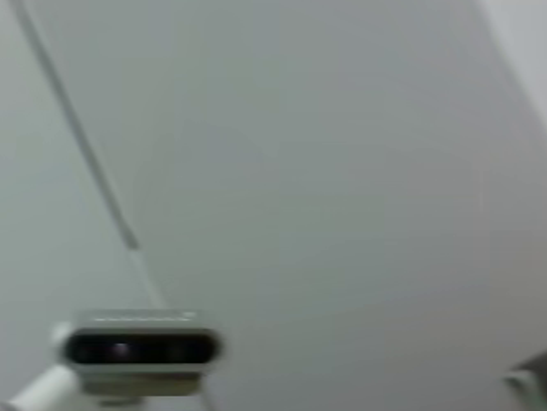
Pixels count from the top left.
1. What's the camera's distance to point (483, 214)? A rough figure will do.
92 centimeters or so.
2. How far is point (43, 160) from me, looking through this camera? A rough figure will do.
Around 87 centimeters.
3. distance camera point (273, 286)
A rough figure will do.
Point (273, 286) sits about 87 centimeters away.
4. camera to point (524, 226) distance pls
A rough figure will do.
Somewhere near 92 centimeters.
